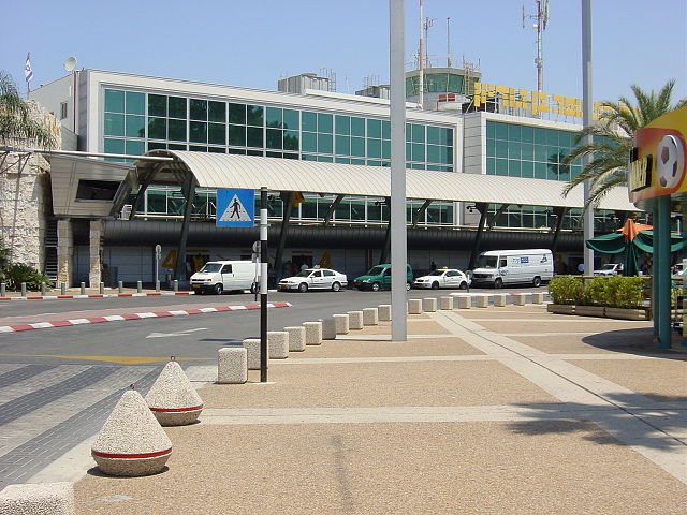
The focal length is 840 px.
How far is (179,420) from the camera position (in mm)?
9430

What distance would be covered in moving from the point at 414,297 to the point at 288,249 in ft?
62.4

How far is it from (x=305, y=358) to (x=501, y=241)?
51.8 meters

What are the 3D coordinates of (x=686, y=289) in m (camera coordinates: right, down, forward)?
(6.86, 0.63, 16.84)

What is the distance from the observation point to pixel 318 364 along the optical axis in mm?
15117

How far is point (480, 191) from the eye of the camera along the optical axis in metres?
59.4

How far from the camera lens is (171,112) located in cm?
5828

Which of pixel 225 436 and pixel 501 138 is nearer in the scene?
pixel 225 436

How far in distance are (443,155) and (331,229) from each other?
2048 cm

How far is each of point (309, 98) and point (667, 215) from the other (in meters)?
50.1

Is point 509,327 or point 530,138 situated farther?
point 530,138

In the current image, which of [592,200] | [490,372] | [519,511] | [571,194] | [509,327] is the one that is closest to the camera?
[519,511]

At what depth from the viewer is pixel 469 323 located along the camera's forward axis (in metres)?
24.9

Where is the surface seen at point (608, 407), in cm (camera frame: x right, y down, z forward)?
(326, 184, 1038)

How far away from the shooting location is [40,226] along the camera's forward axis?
45.2 m

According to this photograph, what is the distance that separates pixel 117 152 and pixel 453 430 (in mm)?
50668

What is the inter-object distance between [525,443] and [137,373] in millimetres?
8001

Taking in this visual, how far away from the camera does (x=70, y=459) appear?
8016mm

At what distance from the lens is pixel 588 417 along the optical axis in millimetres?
9727

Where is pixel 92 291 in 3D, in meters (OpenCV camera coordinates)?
(-13.16, 1.77, 44.22)

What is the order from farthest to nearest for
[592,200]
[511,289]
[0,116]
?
[511,289] > [0,116] > [592,200]

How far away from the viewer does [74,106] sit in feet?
188

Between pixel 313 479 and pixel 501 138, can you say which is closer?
pixel 313 479
